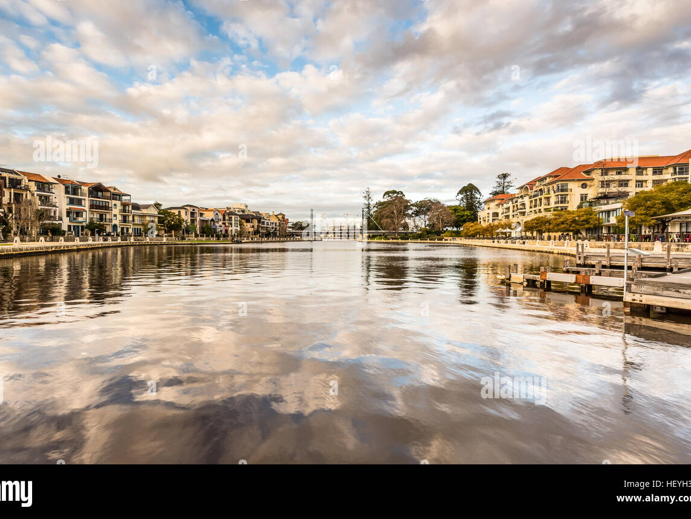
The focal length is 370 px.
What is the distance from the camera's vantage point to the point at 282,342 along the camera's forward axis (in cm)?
1223

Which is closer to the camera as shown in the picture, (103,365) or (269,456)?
(269,456)

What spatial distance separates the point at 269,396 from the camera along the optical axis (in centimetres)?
809

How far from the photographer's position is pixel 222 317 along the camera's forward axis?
1584 centimetres

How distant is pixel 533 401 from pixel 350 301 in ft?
41.2

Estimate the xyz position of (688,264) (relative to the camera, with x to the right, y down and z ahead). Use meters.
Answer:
(28.13, 0.46, 31.37)

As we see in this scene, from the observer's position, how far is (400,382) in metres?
9.05

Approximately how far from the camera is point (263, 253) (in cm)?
7546

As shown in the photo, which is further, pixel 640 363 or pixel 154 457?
pixel 640 363

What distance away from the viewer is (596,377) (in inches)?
385

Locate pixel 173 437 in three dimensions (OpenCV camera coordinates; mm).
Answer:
(-3013, 3112, 6382)

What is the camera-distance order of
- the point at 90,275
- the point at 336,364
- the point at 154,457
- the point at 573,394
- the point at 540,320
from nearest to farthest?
the point at 154,457 → the point at 573,394 → the point at 336,364 → the point at 540,320 → the point at 90,275

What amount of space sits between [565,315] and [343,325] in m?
10.9

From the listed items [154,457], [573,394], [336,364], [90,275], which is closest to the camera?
[154,457]

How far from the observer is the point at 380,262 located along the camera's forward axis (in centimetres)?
5148

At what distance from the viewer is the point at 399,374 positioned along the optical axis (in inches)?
376

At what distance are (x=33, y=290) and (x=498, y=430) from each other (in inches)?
1092

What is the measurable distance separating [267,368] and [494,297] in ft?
54.9

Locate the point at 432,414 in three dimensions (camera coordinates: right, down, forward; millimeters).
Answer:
(1730, 3094, 7472)

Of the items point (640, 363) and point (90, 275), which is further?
point (90, 275)

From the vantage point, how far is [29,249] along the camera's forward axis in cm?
5604

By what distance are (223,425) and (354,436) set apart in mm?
2419

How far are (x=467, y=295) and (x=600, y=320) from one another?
7133mm
